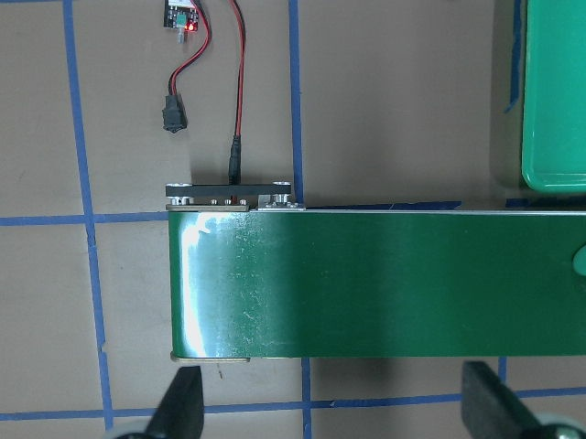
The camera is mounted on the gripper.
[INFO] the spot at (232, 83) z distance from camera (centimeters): 46.6
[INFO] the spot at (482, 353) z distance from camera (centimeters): 43.6
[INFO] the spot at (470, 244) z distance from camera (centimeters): 42.2
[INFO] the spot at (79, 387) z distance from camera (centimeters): 51.2
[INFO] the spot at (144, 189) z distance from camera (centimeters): 48.0
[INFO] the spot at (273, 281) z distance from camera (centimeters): 42.2
